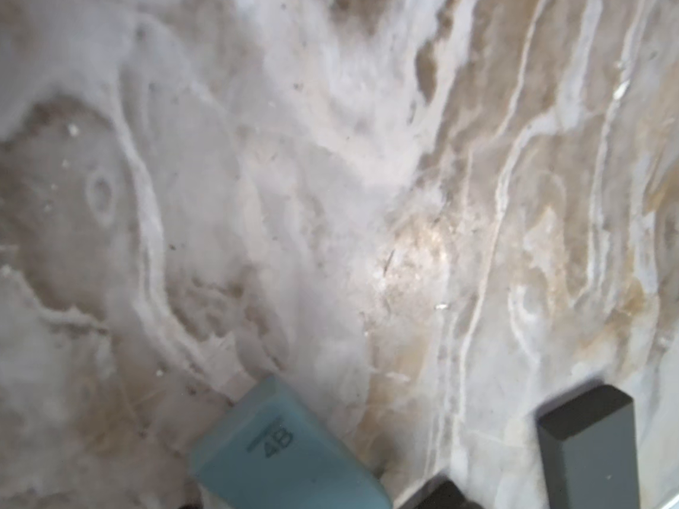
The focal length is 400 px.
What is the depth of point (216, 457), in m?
0.083
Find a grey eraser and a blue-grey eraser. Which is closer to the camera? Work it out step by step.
Grey eraser: at (587, 440), depth ≈ 10.8 cm
Blue-grey eraser: at (267, 460), depth ≈ 8.5 cm
Depths: 8.5 < 10.8
Closer to the camera: blue-grey eraser
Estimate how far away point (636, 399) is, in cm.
12.3
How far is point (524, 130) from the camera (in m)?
0.089
